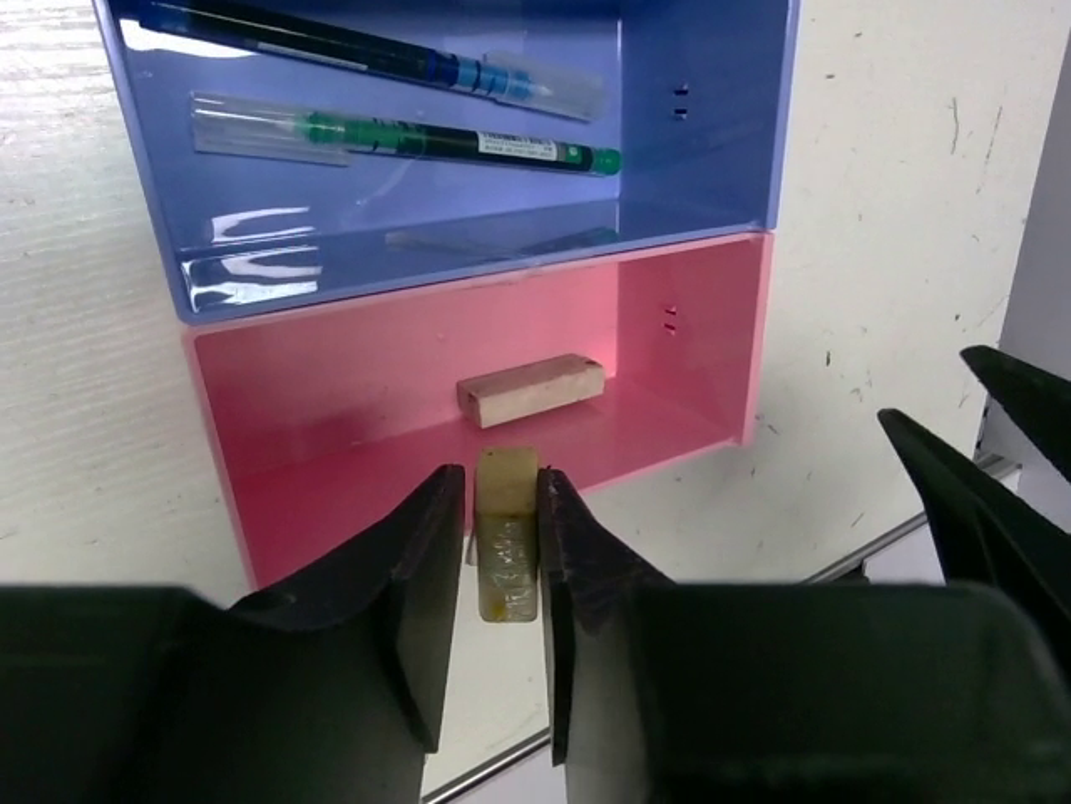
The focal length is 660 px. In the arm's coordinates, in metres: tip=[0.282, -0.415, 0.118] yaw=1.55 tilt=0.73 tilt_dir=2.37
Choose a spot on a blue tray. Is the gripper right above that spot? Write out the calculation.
Blue tray: at (258, 235)
Going straight down, the gripper lands at: (499, 482)
Offset right in the image ~ -0.028 m
Offset up in the image ~ 0.047 m
Image right, in the arm's axes = (cos(yaw), sin(yaw)) = (cos(1.55), sin(1.55)) = (0.021, 1.000)
Image up, in the arm's axes = (-sin(yaw), cos(yaw)) = (-1.000, 0.021)
Move = offset right * image right + offset up * image up = -0.028 * (0.021, 1.000) + 0.047 * (-1.000, 0.021) = (-0.048, -0.027) m
Goal = tip + move = (0.282, -0.415) + (-0.048, -0.027) = (0.234, -0.442) m
Length of the move = sqrt((-0.048)**2 + (-0.027)**2) = 0.055 m
Lined up (within 0.02 m)? 0.055 >= 0.02, so no
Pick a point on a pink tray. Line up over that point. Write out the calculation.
Pink tray: at (328, 401)
Going straight down, the gripper lands at: (499, 482)
Offset right in the image ~ -0.013 m
Offset up in the image ~ -0.009 m (as if seen from straight overhead; perspective puts the point's pixel above the landing spot)
Image right, in the arm's axes = (cos(yaw), sin(yaw)) = (cos(1.55), sin(1.55)) = (0.021, 1.000)
Image up, in the arm's axes = (-sin(yaw), cos(yaw)) = (-1.000, 0.021)
Move = offset right * image right + offset up * image up = -0.013 * (0.021, 1.000) + (-0.009) * (-1.000, 0.021) = (0.009, -0.013) m
Goal = tip + move = (0.282, -0.415) + (0.009, -0.013) = (0.291, -0.428) m
Length of the move = sqrt(0.009**2 + (-0.013)**2) = 0.016 m
Already lined up (within 0.02 m)? 0.016 < 0.02, so yes
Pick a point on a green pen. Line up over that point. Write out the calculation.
Green pen: at (228, 124)
Going straight down, the gripper lands at: (499, 482)
Offset right in the image ~ -0.032 m
Offset up in the image ~ 0.078 m
Image right, in the arm's axes = (cos(yaw), sin(yaw)) = (cos(1.55), sin(1.55)) = (0.021, 1.000)
Image up, in the arm's axes = (-sin(yaw), cos(yaw)) = (-1.000, 0.021)
Move = offset right * image right + offset up * image up = -0.032 * (0.021, 1.000) + 0.078 * (-1.000, 0.021) = (-0.079, -0.030) m
Goal = tip + move = (0.282, -0.415) + (-0.079, -0.030) = (0.203, -0.445) m
Length of the move = sqrt((-0.079)**2 + (-0.030)**2) = 0.085 m
Already lined up (within 0.02 m)? 0.085 >= 0.02, so no
